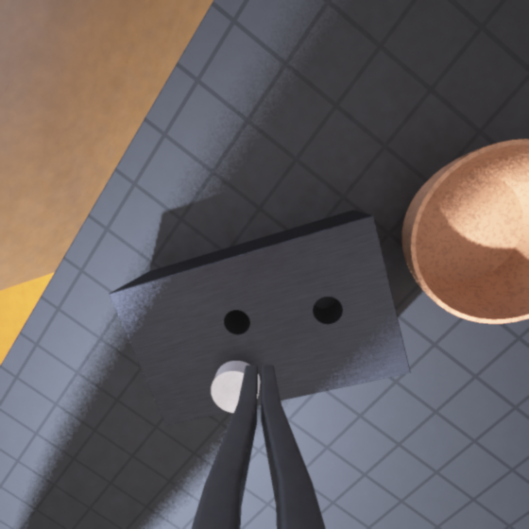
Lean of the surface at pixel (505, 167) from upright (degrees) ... 22
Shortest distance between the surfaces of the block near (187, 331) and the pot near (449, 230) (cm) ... 1.7
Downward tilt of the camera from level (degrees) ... 76
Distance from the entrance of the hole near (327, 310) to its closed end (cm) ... 2.6
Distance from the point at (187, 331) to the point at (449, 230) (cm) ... 19.2
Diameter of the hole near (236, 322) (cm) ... 1.7
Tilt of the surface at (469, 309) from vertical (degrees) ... 7
